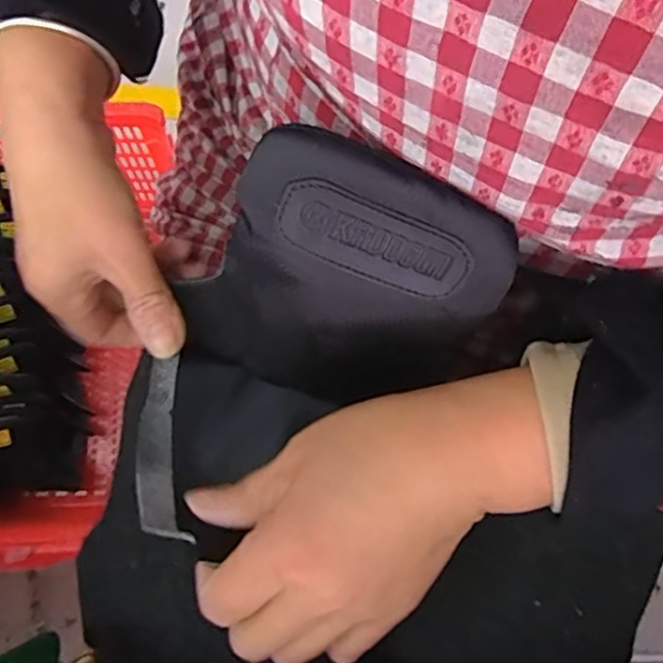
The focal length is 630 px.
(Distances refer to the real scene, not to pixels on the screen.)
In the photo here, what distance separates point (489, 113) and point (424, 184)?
0.042m

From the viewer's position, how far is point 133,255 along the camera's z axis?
0.993ft

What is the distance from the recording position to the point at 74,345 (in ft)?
3.109

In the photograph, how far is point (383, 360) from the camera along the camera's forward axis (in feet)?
0.957

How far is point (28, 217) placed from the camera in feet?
0.943

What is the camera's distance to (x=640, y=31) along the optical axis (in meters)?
0.138

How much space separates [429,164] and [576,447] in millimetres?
112

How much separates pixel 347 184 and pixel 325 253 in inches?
1.23

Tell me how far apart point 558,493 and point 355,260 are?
118 mm

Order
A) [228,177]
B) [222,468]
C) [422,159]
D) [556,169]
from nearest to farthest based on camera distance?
1. [556,169]
2. [422,159]
3. [222,468]
4. [228,177]

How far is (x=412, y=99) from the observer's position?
0.185 m

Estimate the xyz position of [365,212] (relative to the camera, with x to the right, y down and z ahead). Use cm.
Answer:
(1.2, -4.2, 22.5)

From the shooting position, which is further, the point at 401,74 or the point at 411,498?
the point at 411,498

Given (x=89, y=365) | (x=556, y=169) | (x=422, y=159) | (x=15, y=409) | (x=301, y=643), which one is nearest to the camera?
(x=556, y=169)

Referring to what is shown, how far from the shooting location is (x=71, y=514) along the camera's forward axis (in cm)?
98.5

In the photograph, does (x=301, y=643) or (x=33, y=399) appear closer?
(x=301, y=643)

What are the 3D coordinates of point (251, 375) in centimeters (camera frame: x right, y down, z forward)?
(-4.0, 2.2, 32.0)

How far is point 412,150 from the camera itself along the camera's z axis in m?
0.209

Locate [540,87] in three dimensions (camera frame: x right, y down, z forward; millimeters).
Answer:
(52, -61, 159)

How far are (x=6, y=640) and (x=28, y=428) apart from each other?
0.350 meters

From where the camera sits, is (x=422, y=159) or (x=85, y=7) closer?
(x=422, y=159)

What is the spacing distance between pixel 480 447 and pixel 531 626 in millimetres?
159

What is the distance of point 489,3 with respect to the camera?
148 millimetres
